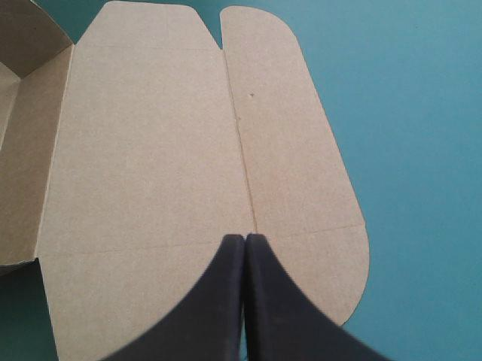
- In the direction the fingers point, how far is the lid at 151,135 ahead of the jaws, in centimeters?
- 27.5 cm.
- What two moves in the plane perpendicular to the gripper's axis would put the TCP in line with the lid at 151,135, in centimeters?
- Left 9.5 cm, then down 3.9 cm.
